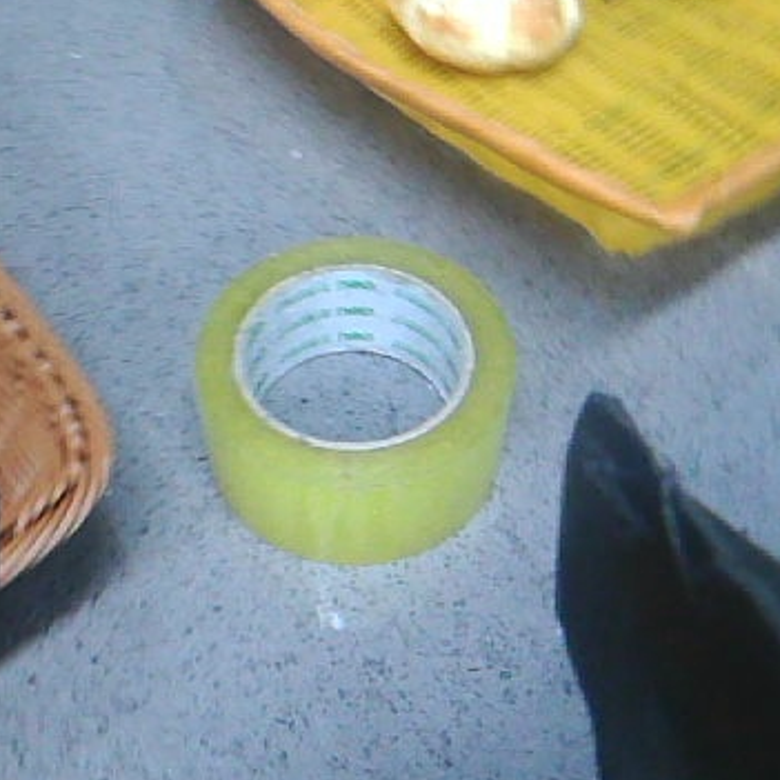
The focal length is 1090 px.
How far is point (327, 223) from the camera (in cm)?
48.4
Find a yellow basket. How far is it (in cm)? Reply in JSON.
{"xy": [698, 101], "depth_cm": 51.3}
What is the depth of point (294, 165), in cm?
51.0
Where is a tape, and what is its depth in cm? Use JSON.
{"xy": [378, 501], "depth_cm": 34.2}
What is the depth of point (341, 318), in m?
0.42
